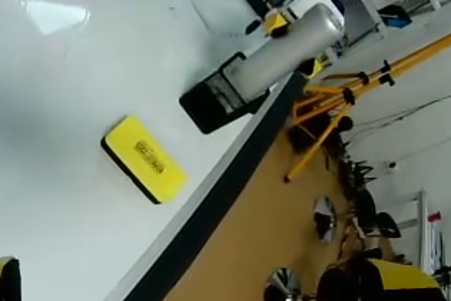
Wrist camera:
Grasp planning: width of the yellow eraser located at (131, 145)?
A. 8.2 cm B. 5.4 cm C. 3.6 cm
B
How long is the yellow eraser located at (131, 145) please?
A. 2.6 cm B. 5.3 cm C. 10.9 cm
C
I want to know how far the yellow eraser located at (131, 145) is from the camera.
A. 13.4 cm B. 21.7 cm C. 57.1 cm D. 35.2 cm
D
